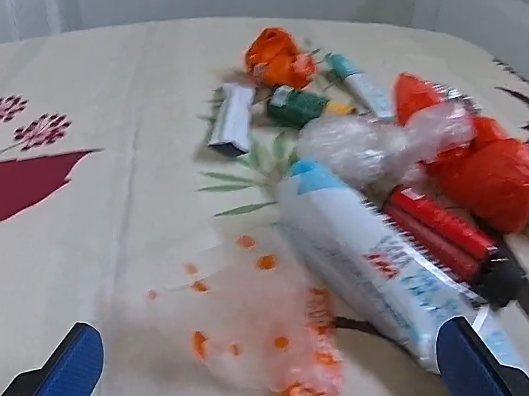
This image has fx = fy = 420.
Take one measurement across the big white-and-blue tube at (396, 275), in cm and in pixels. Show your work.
Physical size ≈ 3.1 cm
Opposite edges: (362, 314), (418, 251)
Size in pixels = √((418 - 362)² + (314 - 251)²) = 84 px
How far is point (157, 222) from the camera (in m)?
0.182
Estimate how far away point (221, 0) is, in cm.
63.2
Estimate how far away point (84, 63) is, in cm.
32.0
